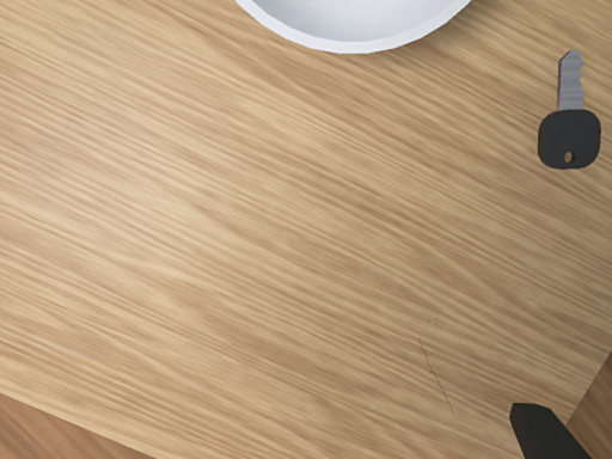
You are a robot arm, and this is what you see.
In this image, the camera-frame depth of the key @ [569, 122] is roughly 6.7 inches.
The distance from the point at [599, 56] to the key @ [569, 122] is 0.9 inches.
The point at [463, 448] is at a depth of 7.6 inches.
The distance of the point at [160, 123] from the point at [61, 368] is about 3.8 inches.
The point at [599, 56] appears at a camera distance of 6.7 inches.
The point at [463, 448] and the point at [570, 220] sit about 3.7 inches from each other.
